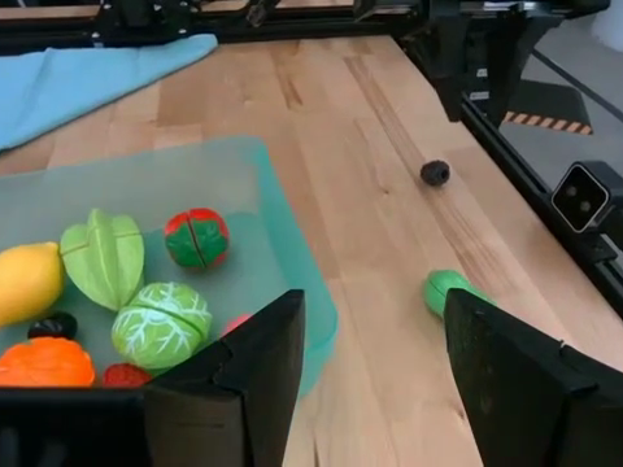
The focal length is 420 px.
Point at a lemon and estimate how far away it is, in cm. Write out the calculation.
Location: (21, 280)
Edge pixels: (5, 250), (26, 319)
Apparent size = √((26 − 5)² + (319 − 250)²) = 72 px
Physical size ≈ 4.5 cm
Depth = focal length × physical size / apparent size = 420 × 4.5 / 72 = 26.2 cm
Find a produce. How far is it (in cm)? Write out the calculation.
Location: (101, 244)
Edge pixels: (77, 286), (136, 226)
Apparent size = √((136 − 77)² + (286 − 226)²) = 84 px
Physical size ≈ 5.3 cm
Depth = focal length × physical size / apparent size = 420 × 5.3 / 84 = 26.5 cm
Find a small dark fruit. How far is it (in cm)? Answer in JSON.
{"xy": [59, 324], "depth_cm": 24.9}
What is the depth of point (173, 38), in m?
0.55
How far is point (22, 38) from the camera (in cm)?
53.9
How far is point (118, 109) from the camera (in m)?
0.46
